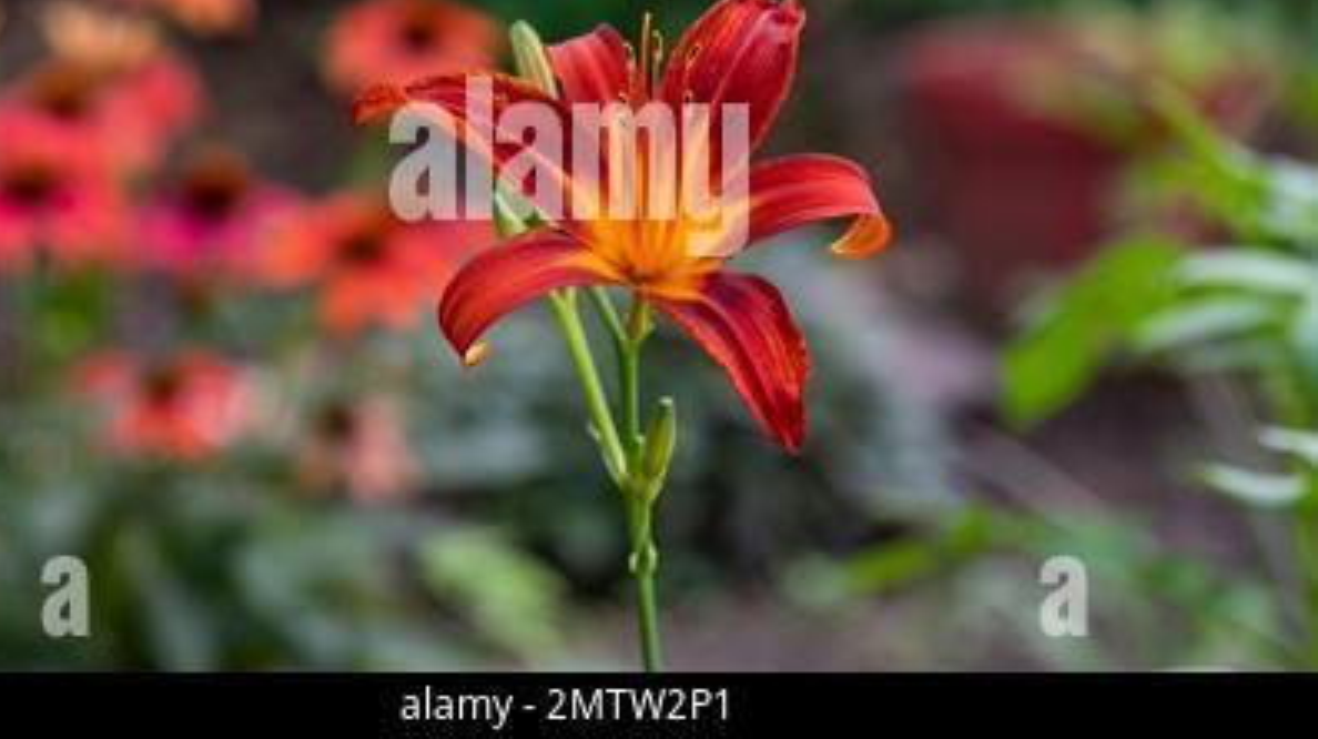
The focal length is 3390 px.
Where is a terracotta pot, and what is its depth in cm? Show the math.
Pixel: (1000, 151)
Edge pixels: (960, 24), (1040, 264)
Size in the image = √((1040 − 960)² + (264 − 24)²) = 253 px
Physical size ≈ 21.4 cm
Distance from the camera = focal length × physical size / size in the image = 3390 × 21.4 / 253 = 286.7 cm
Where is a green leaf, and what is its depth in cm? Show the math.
Pixel: (1083, 327)
Edge pixels: (1003, 414), (1166, 238)
Size in the image = √((1166 − 1003)² + (414 − 238)²) = 240 px
Physical size ≈ 7.2 cm
Distance from the camera = focal length × physical size / size in the image = 3390 × 7.2 / 240 = 101.7 cm
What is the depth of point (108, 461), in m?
1.427
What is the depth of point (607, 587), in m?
2.033
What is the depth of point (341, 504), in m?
1.469
